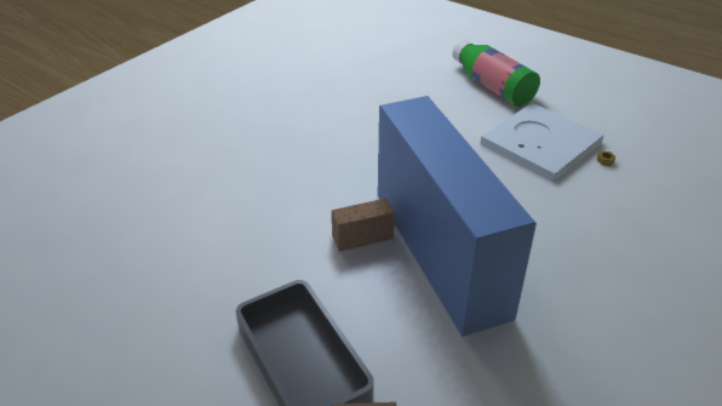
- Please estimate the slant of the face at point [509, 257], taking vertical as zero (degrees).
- 0°
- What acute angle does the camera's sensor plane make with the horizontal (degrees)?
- 49°
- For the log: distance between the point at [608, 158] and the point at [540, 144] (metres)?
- 0.075 meters
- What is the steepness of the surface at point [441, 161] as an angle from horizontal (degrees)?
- 0°
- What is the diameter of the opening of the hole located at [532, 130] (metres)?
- 0.041 meters
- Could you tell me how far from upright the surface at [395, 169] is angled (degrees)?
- 0°
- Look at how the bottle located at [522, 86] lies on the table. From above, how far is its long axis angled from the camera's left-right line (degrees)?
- 56°
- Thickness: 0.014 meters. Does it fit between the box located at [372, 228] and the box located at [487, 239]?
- no
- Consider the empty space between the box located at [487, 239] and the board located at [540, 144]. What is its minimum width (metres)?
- 0.103 meters
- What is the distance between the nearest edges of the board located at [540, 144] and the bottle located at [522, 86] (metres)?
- 0.013 meters
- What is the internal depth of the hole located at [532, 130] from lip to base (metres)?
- 0.003 meters
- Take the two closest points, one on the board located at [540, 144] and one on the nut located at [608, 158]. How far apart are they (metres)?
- 0.012 meters
